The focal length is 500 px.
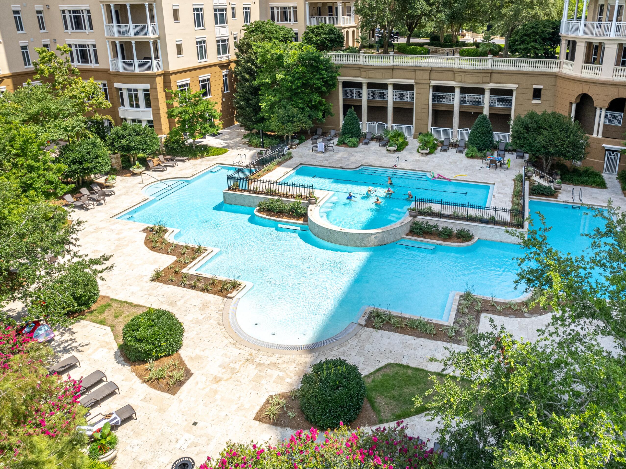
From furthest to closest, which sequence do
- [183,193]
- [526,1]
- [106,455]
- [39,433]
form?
[526,1]
[183,193]
[106,455]
[39,433]

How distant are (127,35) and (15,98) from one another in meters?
12.3

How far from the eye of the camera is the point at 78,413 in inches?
510

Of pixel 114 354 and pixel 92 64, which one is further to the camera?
pixel 92 64

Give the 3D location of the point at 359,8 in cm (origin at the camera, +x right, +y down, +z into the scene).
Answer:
(423, -2074, 4614)

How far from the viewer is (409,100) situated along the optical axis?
4397 cm

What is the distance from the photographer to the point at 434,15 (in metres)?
46.4

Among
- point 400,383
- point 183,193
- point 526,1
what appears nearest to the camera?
point 400,383

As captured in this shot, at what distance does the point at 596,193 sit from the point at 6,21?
46.3 m

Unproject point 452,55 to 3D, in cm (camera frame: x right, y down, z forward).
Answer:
(1278, -1640, 4601)

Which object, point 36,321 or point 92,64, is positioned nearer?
point 36,321

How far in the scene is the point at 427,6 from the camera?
147 feet

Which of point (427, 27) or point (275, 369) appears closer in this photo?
point (275, 369)

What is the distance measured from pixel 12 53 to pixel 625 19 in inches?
1829

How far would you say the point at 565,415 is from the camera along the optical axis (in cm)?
998

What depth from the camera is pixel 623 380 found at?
30.3 ft

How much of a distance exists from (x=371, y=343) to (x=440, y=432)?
816 centimetres

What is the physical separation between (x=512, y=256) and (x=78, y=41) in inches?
1544

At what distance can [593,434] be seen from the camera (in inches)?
361

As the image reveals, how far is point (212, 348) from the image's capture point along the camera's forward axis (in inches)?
782

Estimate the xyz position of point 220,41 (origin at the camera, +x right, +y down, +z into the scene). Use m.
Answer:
(-8.78, -18.28, 47.82)

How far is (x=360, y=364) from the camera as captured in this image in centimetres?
1860

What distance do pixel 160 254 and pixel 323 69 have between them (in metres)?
23.1
